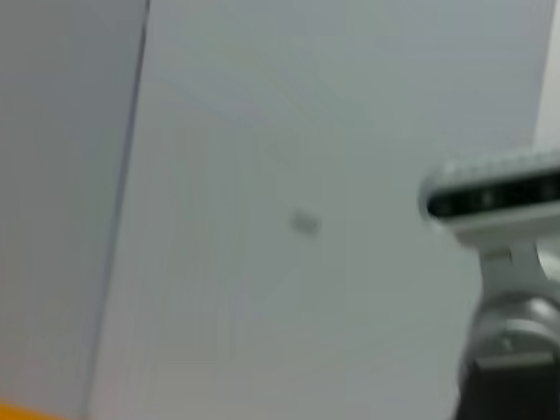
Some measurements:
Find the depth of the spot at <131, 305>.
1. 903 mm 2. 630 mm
1. 903 mm
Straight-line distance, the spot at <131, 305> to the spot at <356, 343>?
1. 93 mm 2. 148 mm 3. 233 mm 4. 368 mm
3. 233 mm
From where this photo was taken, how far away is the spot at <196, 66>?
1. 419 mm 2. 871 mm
2. 871 mm
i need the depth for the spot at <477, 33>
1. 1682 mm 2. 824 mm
2. 824 mm
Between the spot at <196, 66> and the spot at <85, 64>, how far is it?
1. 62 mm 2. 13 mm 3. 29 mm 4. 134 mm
4. 134 mm
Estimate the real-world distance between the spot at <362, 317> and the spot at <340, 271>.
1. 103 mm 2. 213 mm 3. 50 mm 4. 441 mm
3. 50 mm
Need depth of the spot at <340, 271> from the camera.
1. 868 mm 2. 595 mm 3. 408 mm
1. 868 mm
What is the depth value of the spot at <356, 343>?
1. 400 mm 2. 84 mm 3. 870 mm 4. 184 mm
3. 870 mm
